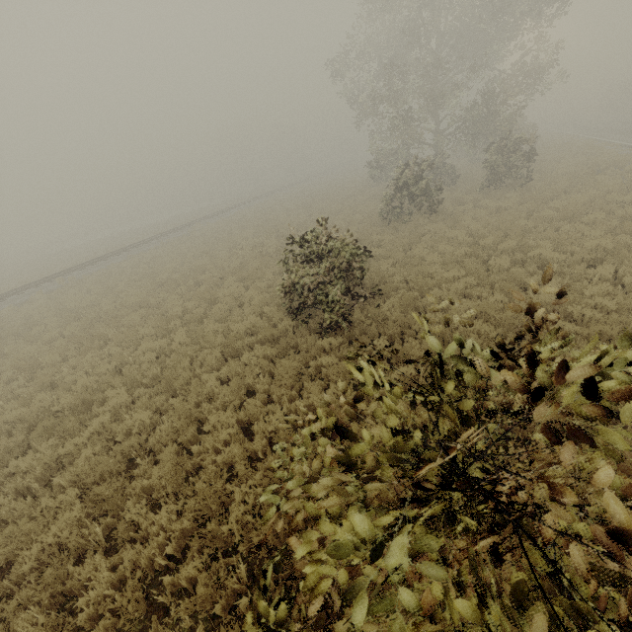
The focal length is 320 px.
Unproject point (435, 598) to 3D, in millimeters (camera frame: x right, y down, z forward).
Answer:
(568, 1339, 1496)

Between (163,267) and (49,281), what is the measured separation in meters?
9.74

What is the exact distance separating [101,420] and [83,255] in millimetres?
34887

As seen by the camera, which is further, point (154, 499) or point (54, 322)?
point (54, 322)

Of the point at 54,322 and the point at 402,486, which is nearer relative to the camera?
the point at 402,486

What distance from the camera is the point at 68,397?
8656mm

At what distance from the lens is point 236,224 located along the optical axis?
2833 centimetres

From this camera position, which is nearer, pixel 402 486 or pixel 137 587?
pixel 402 486

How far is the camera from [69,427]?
7.26m

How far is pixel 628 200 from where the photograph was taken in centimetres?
1242

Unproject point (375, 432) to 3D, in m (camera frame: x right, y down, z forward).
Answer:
(0.46, 0.89, 2.43)

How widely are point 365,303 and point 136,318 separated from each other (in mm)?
9499

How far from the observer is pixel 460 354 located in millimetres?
7309

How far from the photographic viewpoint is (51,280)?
76.5 ft

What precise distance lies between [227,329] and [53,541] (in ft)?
20.8

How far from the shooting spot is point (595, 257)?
30.7 ft

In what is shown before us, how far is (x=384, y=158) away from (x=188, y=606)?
1109 inches

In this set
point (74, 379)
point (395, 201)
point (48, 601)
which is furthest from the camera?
point (395, 201)

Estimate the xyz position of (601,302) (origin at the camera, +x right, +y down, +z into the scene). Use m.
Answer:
(6.57, -0.31, 7.26)

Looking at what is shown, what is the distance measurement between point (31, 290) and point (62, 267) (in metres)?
10.5

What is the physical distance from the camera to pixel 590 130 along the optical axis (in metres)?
32.2

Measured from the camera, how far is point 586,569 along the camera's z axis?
3.79 ft

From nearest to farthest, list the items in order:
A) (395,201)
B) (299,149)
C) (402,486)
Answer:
(402,486) < (395,201) < (299,149)
